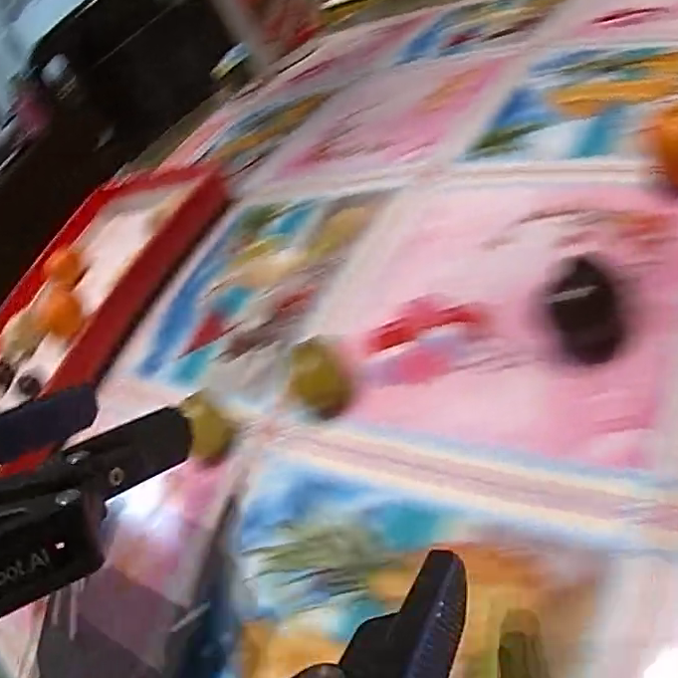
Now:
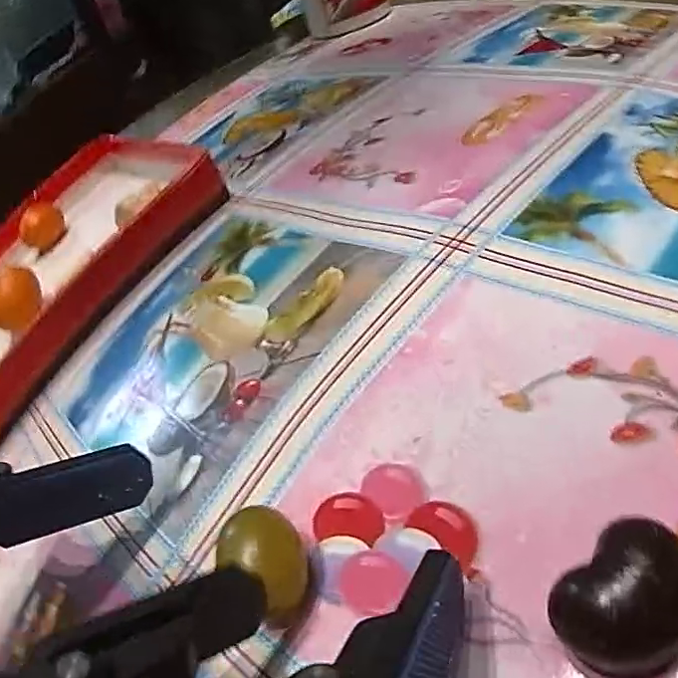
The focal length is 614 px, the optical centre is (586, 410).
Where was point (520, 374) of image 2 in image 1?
[493, 230]
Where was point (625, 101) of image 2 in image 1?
[533, 60]
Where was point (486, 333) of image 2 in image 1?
[466, 215]
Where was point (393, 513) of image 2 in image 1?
[422, 323]
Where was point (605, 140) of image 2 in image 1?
[524, 89]
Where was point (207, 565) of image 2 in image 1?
[291, 403]
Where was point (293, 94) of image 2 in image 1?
[264, 117]
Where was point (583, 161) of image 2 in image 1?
[511, 105]
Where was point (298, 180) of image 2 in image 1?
[295, 169]
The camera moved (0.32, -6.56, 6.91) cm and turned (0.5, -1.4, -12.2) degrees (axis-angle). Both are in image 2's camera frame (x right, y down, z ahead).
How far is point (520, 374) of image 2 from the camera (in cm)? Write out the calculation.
Match in image 1: (493, 230)
Lens distortion: too large to triangulate
Depth by eye ≈ 16.6 cm
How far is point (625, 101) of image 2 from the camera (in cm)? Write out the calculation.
Match in image 1: (533, 60)
Lens distortion: too large to triangulate
Depth by eye ≈ 26.1 cm
